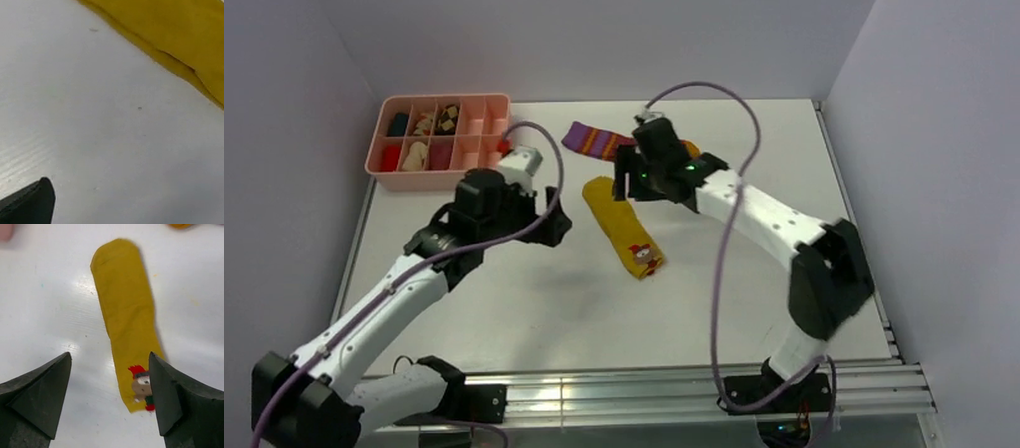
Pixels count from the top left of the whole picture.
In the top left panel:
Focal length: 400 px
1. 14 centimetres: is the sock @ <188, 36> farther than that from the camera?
yes
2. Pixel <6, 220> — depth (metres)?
approx. 0.113 metres
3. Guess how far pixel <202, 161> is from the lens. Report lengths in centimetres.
approx. 33.0 centimetres
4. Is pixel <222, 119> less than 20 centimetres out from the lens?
no
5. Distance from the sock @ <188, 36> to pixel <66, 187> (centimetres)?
approx. 16.0 centimetres
